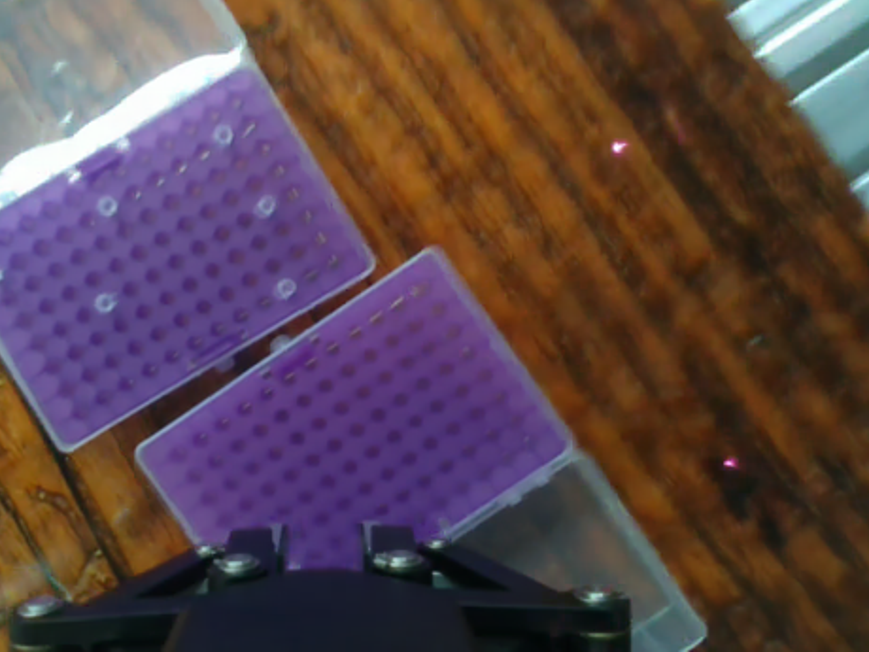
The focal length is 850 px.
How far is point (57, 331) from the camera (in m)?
0.285
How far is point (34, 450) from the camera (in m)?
0.332
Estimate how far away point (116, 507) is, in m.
0.331
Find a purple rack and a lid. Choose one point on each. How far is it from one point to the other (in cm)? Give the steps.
Purple rack: at (144, 265), depth: about 28.3 cm
Lid: at (17, 65), depth: about 32.7 cm
Difference across the image: about 9.7 cm
Depth difference = 32.7 - 28.3 = 4.4 cm
Distance = sqrt(difference across the image^2 + depth difference^2) = sqrt(9.7^2 + 4.4^2) = 10.7 cm
